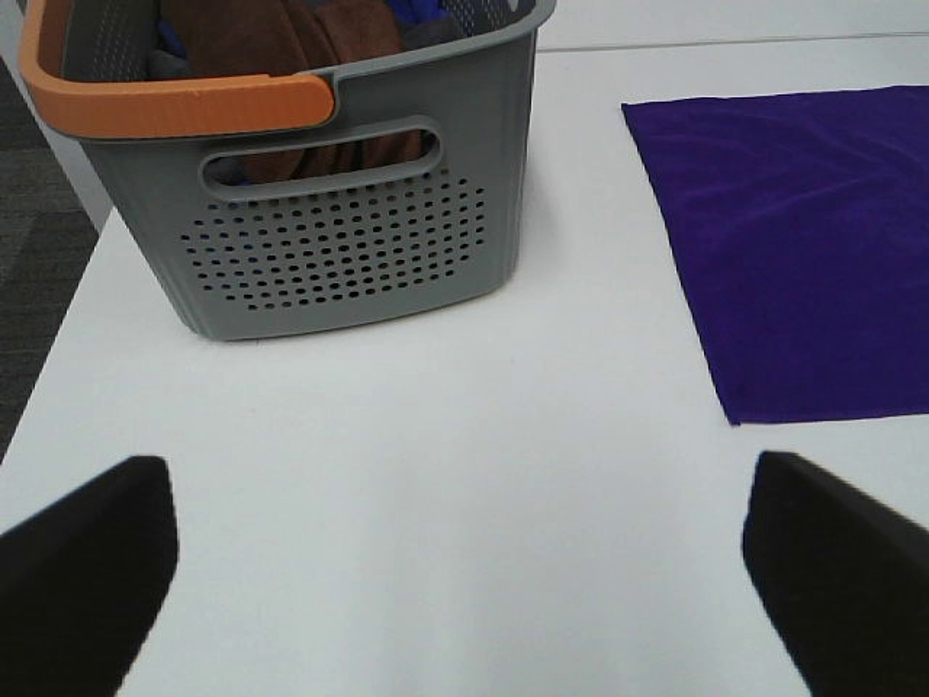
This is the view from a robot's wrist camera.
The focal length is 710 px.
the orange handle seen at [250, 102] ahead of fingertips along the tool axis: 21.5 cm.
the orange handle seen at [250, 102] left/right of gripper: Left.
